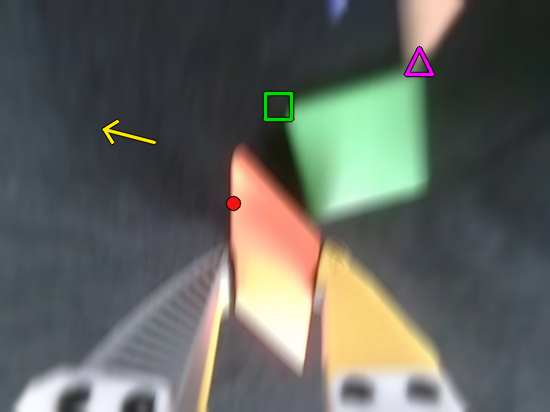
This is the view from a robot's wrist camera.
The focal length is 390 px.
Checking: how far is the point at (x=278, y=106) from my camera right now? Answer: 0.120 m.
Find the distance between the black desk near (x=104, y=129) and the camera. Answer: 0.114 m.
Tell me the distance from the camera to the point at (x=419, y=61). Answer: 0.119 m.
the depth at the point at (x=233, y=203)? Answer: 0.123 m.
